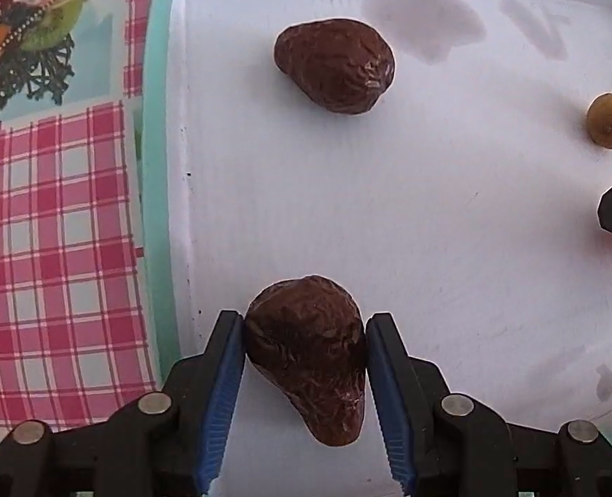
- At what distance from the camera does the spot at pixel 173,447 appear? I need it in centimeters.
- roughly 7.0 centimetres
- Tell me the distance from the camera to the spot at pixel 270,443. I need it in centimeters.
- roughly 13.6 centimetres
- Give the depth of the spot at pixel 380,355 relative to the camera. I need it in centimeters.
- roughly 10.0 centimetres
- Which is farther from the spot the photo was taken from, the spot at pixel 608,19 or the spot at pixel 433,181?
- the spot at pixel 608,19
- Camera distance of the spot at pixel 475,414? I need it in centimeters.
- roughly 7.4 centimetres
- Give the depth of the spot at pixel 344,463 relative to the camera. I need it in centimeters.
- roughly 13.8 centimetres
